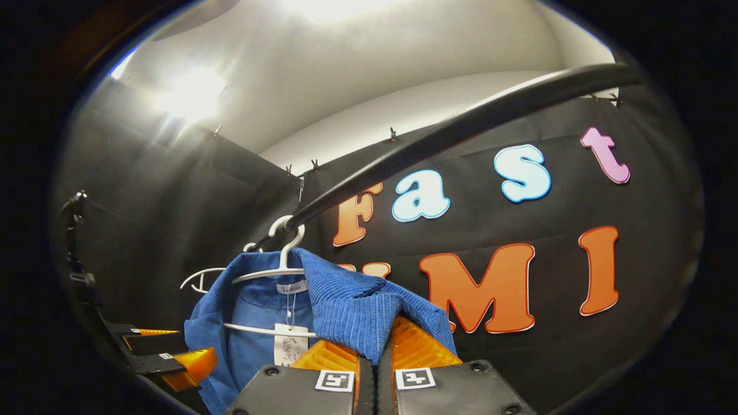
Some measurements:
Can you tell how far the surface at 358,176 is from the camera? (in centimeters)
About 17.8 cm
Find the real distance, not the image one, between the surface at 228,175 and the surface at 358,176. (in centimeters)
About 115.6 cm
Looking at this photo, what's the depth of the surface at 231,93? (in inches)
About 71.0 in
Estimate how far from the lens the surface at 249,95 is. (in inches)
About 75.0 in
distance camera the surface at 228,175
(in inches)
About 39.7 in
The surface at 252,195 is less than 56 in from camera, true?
Yes
